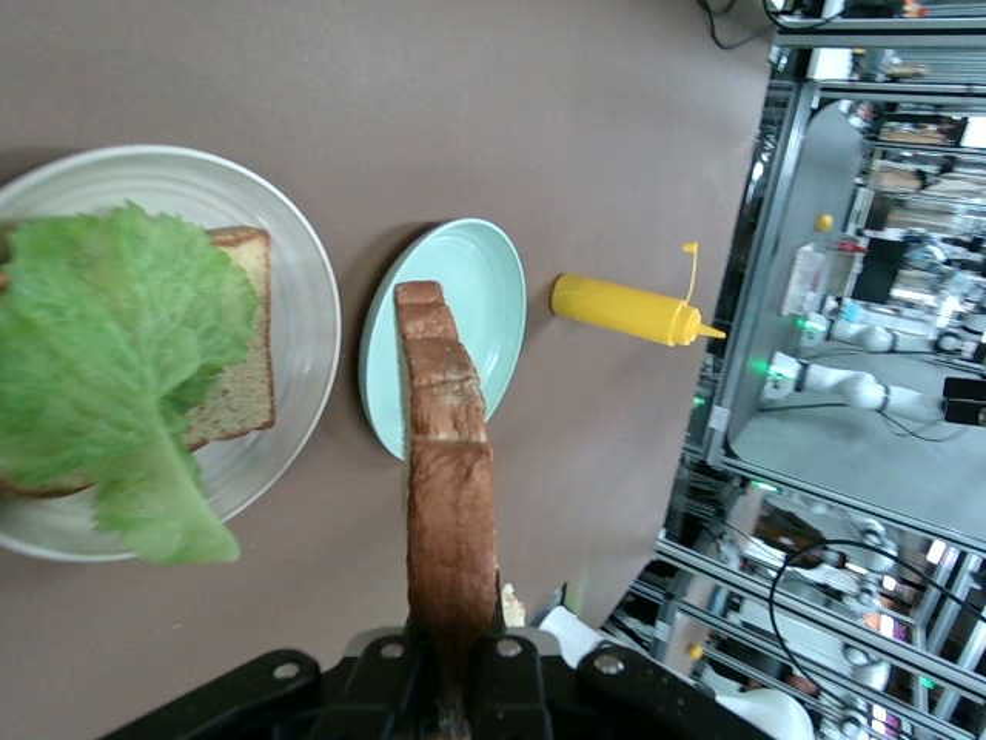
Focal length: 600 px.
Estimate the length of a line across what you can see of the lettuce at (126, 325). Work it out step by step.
Actual span: about 14.7 cm
Endpoints: (111, 531), (135, 205)
Span in pixels = sqrt((135 - 111)^2 + (531 - 205)^2) = 327 px
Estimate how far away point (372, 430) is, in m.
0.471
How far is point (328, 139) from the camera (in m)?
0.361
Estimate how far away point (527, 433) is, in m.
0.718
